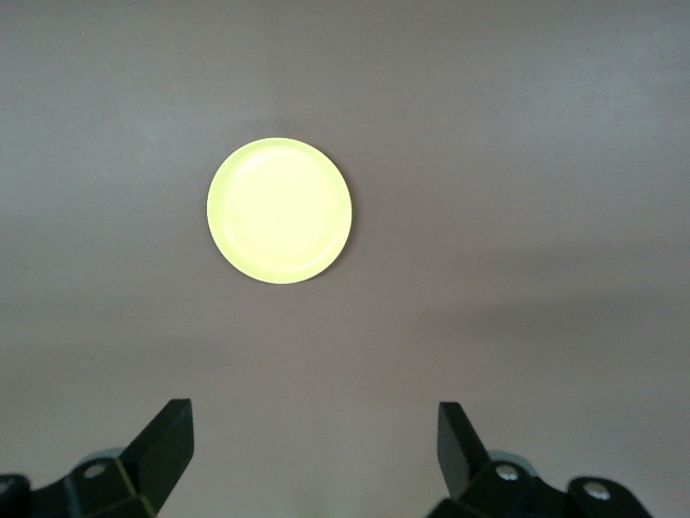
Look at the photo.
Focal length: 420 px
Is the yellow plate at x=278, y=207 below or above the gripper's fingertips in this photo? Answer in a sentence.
The yellow plate at x=278, y=207 appears above the gripper's fingertips in the photo.
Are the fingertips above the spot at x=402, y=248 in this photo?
No.
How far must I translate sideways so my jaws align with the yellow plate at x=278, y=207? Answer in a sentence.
It's 7.5 centimeters left.
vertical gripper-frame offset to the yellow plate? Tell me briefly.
Should be 8.4 centimeters up.
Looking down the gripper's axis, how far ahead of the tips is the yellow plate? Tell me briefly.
About 39.4 centimeters along the axis.
